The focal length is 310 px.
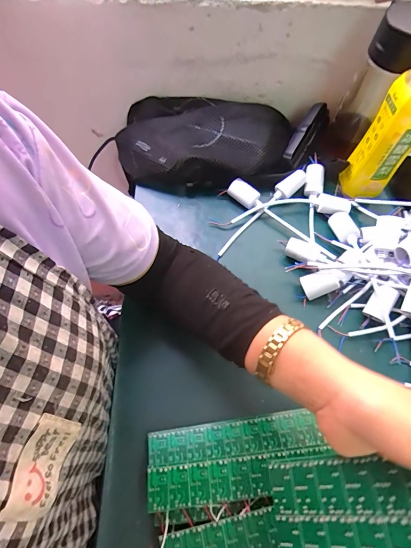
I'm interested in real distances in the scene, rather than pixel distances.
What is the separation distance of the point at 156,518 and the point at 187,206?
391 millimetres

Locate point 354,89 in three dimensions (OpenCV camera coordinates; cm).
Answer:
(21.4, -26.6, 45.3)

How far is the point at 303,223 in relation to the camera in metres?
0.505

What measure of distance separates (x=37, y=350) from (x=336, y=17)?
512 mm

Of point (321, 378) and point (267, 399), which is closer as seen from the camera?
point (321, 378)

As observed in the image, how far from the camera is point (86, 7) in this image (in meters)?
0.437

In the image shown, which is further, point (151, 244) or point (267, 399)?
point (267, 399)

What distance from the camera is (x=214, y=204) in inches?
19.54

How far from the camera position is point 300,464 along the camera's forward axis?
25.5cm

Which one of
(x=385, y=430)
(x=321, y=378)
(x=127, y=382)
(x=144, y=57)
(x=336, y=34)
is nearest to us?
(x=385, y=430)

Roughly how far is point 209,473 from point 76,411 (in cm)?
16.6

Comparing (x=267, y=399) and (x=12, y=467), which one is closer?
(x=12, y=467)

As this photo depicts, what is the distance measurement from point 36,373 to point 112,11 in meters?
0.475

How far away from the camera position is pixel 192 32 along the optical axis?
17.08 inches

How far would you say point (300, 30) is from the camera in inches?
16.70

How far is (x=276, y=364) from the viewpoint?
0.252 meters

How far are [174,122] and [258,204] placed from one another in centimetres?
18.6

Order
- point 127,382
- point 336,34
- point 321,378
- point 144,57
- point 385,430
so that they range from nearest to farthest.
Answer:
point 385,430
point 321,378
point 127,382
point 336,34
point 144,57

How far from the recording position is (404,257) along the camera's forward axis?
396 millimetres

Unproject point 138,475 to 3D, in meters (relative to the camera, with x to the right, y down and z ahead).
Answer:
(-0.072, 0.217, 0.339)

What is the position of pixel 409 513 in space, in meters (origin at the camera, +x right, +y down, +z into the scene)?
(0.131, 0.154, 0.202)

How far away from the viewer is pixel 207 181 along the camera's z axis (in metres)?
0.487

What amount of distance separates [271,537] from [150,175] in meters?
0.468
